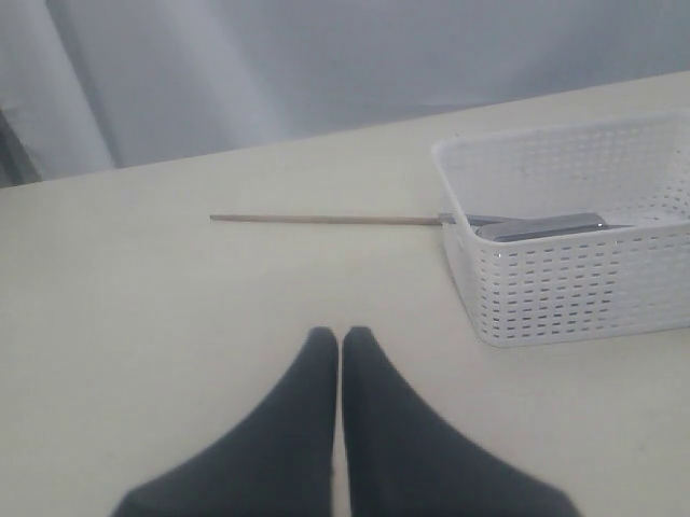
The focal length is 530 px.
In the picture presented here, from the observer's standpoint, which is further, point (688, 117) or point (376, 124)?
point (376, 124)

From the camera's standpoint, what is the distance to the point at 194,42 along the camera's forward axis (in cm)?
63.7

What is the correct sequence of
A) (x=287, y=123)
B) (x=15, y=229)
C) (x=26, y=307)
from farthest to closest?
(x=287, y=123)
(x=15, y=229)
(x=26, y=307)

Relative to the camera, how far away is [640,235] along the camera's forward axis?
287mm

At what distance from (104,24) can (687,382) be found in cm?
64.5

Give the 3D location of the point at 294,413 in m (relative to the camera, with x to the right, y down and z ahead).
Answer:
(-0.007, 0.026, 0.078)

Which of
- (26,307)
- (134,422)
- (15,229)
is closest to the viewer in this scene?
(134,422)

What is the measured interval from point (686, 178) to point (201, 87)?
20.83 inches

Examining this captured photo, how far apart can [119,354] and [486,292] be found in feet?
0.836

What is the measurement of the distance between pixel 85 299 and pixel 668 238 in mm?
411

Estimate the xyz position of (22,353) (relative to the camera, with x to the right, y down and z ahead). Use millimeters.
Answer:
(-232, 86, 388)

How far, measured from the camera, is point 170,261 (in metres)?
0.462

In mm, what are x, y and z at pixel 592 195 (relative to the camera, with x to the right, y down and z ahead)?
(202, -32, 433)

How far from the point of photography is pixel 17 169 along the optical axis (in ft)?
2.370

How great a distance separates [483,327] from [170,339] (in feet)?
0.715

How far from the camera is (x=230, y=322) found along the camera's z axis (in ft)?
1.278

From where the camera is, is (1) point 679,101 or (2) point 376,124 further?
(2) point 376,124

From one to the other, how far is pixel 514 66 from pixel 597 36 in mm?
118

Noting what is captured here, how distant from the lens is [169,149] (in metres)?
0.708

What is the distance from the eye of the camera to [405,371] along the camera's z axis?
0.333m

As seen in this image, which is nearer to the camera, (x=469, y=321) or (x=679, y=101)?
(x=469, y=321)

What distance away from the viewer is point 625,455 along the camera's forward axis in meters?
0.273

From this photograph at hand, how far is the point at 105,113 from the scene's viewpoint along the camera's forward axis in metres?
0.668
